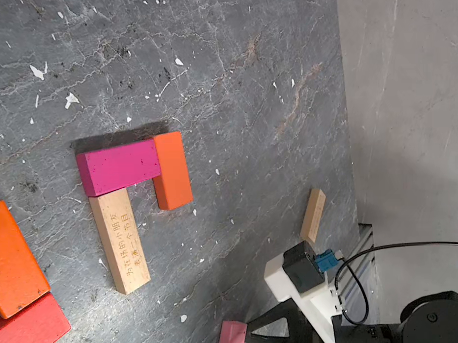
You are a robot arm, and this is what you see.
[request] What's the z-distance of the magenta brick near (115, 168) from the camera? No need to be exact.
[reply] 9 inches
